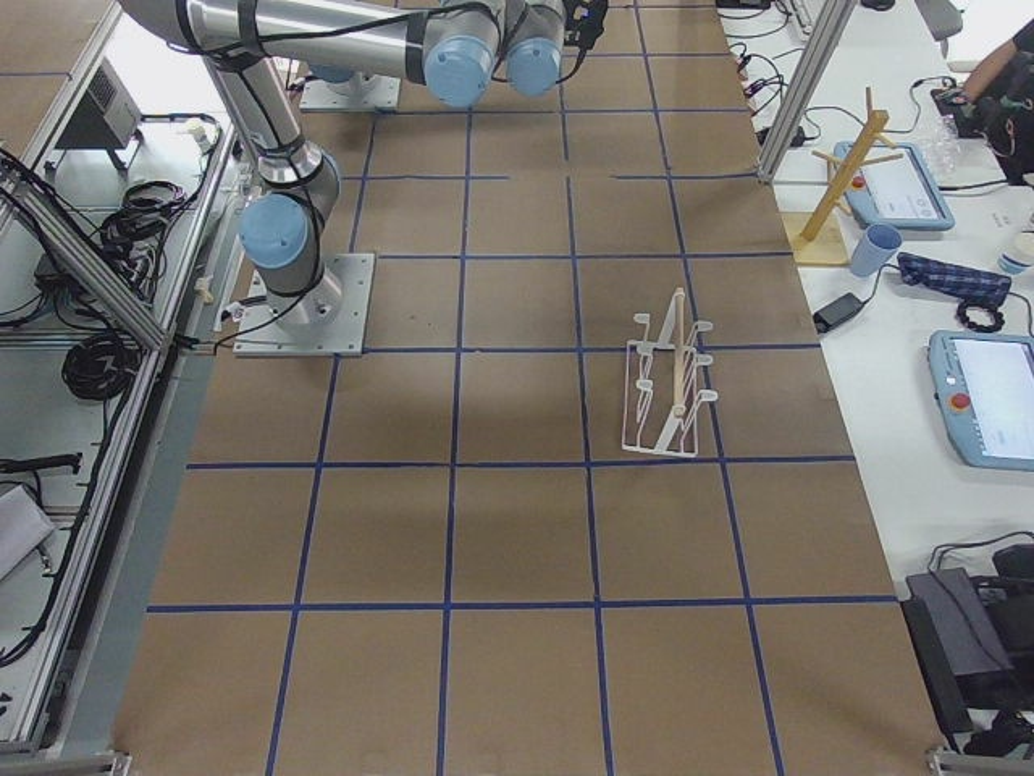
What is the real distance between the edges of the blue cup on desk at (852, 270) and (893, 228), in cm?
12.1
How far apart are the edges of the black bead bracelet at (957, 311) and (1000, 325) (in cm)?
8.9
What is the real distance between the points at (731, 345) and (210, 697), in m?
1.073
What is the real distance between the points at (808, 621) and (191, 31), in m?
1.169
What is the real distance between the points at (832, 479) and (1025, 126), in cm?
144.2
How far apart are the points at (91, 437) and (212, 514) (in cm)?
109.0
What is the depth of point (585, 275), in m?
1.271
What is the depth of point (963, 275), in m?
1.316
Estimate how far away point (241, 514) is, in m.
1.020
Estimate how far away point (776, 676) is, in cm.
89.0
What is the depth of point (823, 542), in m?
0.988
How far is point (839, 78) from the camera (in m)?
1.729
